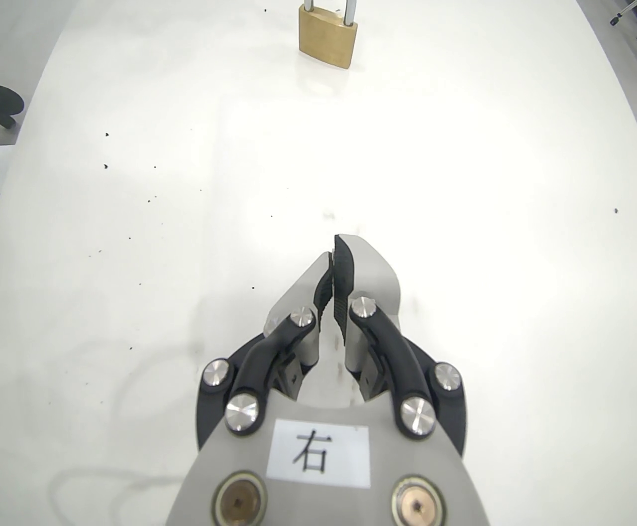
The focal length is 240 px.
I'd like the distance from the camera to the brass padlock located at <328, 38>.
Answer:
17.1 centimeters.
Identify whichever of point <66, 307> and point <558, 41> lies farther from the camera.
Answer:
Point <558, 41>.
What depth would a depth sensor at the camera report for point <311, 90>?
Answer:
17.7 centimeters.
